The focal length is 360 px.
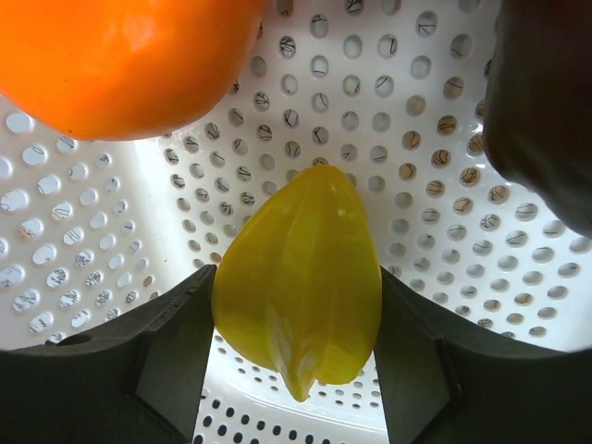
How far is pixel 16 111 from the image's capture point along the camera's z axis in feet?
0.372

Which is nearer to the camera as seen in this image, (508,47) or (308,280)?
(508,47)

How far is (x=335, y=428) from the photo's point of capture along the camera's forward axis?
23.8 cm

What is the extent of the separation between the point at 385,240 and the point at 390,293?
4.4 centimetres

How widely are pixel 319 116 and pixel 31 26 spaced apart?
0.083m

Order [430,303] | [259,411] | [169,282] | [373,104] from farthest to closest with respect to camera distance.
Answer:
[259,411], [169,282], [373,104], [430,303]

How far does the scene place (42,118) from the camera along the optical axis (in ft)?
0.286

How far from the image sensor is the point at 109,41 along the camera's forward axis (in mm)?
71

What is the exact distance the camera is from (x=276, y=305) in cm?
11.2

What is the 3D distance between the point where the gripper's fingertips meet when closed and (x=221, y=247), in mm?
45

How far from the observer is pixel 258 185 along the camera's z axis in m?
0.151

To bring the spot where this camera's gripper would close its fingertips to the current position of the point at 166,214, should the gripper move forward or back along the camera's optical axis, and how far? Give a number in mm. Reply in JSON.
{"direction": "forward", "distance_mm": 23}

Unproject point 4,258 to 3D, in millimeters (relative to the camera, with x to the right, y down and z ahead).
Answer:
(-97, 11, 119)

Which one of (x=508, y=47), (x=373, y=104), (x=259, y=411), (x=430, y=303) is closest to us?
(x=508, y=47)

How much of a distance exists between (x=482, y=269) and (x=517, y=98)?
92 millimetres

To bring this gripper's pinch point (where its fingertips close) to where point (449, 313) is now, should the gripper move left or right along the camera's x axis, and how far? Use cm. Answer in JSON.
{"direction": "right", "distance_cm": 4.0}

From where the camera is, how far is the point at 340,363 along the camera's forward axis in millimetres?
121

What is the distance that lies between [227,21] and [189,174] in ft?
0.301

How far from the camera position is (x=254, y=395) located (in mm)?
245

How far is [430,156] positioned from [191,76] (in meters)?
0.085

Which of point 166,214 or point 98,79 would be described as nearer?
point 98,79

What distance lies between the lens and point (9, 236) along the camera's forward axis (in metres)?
0.119

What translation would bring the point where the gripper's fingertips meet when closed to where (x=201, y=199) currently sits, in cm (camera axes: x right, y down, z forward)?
(-4.2, -3.1, 1.6)

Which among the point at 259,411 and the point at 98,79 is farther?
the point at 259,411

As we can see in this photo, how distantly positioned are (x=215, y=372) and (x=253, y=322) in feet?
0.471

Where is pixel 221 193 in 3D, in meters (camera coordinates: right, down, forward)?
(-0.032, -0.014, 0.158)

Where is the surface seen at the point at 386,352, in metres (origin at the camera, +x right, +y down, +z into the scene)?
(0.025, 0.035, 0.101)
